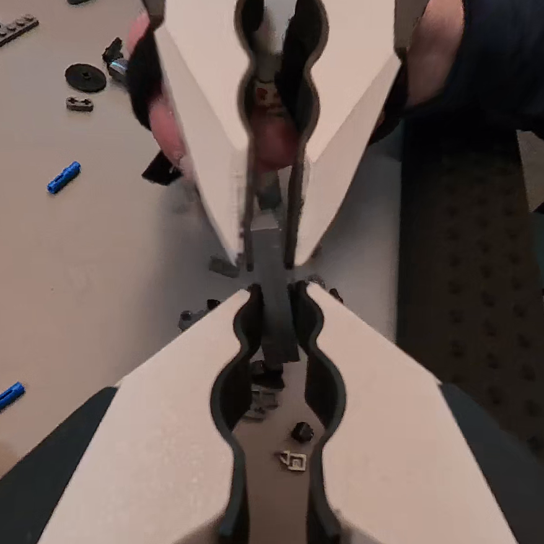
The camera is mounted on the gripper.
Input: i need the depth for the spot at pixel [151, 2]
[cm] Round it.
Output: 14cm.
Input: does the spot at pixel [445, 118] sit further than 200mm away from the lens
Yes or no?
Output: Yes.
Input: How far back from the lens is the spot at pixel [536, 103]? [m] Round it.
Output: 0.36m.
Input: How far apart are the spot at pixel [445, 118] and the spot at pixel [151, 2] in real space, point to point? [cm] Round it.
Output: 29cm.
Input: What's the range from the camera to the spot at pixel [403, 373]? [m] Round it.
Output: 0.10m.
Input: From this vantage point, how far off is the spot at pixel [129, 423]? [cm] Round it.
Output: 8cm.
